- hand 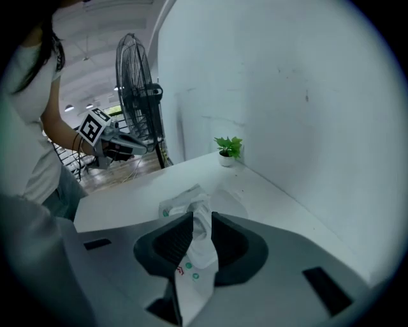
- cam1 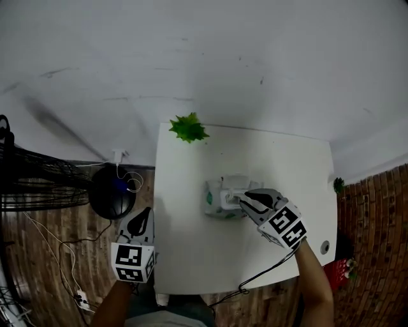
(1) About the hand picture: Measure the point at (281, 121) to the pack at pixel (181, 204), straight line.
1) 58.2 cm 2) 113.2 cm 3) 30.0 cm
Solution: 3
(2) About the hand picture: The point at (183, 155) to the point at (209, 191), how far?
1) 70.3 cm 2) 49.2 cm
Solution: 1
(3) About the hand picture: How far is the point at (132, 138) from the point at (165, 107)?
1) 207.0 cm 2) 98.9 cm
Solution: 2
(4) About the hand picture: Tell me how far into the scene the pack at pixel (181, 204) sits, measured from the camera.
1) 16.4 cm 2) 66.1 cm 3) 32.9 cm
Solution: 1
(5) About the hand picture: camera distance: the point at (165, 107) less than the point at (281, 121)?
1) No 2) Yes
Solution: 1
